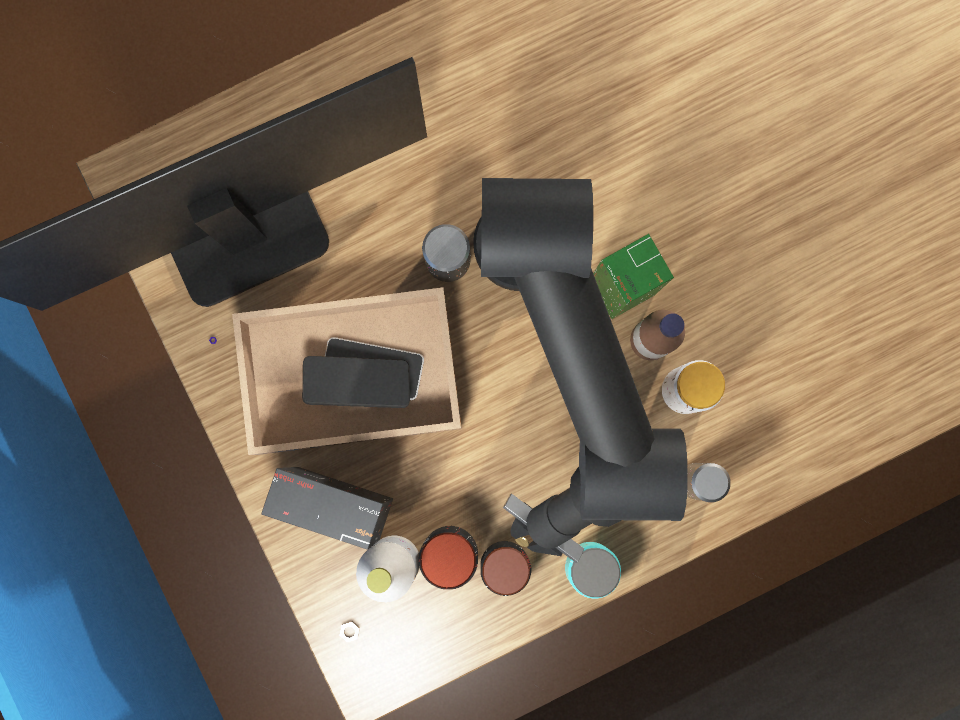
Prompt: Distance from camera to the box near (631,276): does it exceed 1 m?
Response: yes

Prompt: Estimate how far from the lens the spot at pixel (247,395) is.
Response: The camera is 1.91 m from the spot at pixel (247,395).

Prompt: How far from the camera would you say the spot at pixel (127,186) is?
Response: I'd estimate 1.56 m.

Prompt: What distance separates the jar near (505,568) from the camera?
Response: Looks like 1.87 m.

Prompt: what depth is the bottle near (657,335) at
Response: 1.81 m from the camera.

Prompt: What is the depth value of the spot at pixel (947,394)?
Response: Depth: 1.98 m.

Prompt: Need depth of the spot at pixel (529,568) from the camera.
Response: Maybe 1.87 m.

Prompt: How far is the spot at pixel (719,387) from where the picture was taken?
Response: Its depth is about 1.83 m.

